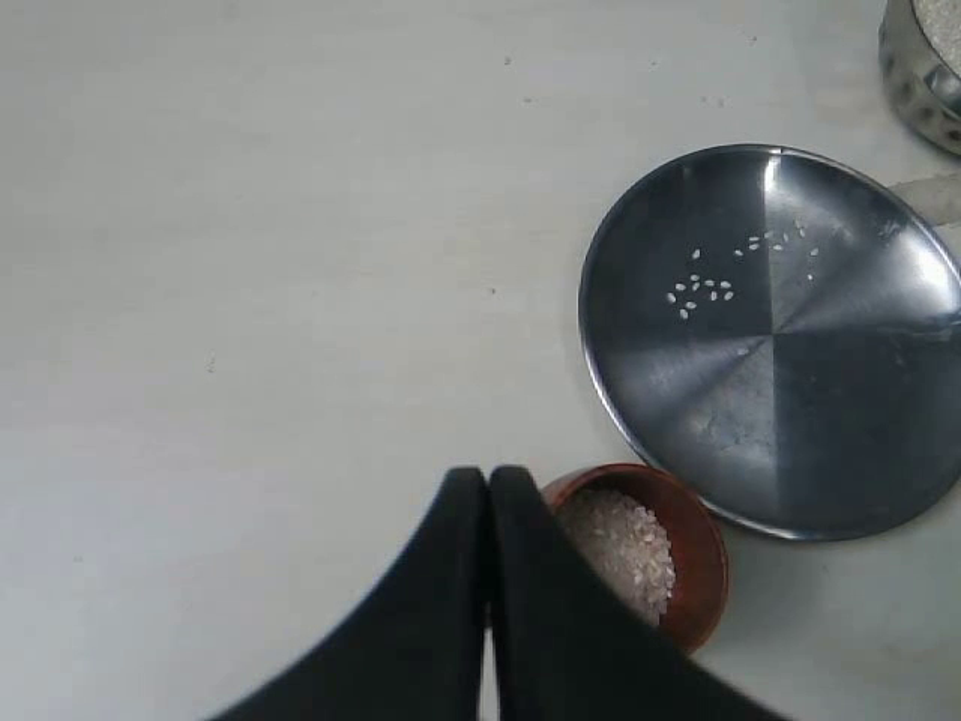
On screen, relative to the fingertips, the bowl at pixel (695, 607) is lower.
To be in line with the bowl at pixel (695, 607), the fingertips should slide 7.9 cm right.
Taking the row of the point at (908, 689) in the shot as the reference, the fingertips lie above it.
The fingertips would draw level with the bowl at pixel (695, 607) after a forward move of 12.2 cm.
